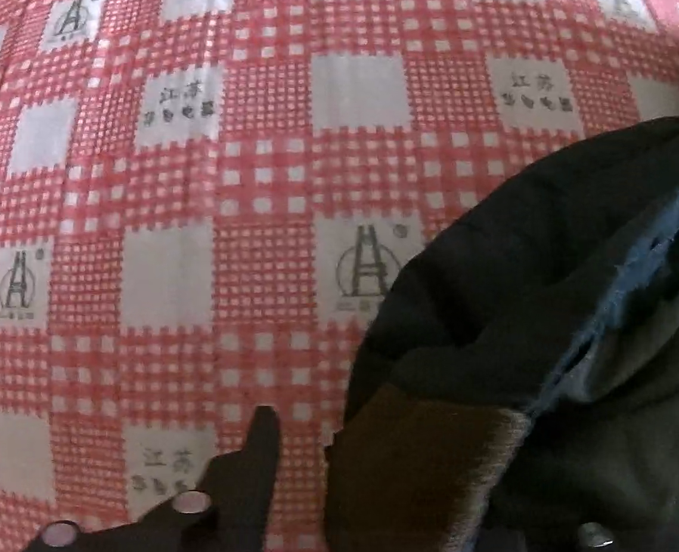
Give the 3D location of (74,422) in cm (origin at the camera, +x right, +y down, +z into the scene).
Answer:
(-13.4, 7.3, 14.9)

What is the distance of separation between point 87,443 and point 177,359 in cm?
7.2

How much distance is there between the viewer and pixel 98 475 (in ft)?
0.475

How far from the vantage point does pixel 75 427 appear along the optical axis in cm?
14.8

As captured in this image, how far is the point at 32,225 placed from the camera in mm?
162

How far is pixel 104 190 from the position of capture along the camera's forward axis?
164 millimetres

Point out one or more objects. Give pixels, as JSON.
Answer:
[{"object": "brown knitted cuff", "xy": [421, 492]}, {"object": "dark padded jacket", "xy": [600, 313]}, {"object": "red checked mat", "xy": [152, 224]}]

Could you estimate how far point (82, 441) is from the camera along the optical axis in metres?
0.147

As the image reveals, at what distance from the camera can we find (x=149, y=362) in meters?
0.153

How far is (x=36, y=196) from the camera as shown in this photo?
164 mm

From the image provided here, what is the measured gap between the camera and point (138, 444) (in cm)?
14.8

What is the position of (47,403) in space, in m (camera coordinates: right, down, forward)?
(-0.154, 0.066, 0.149)
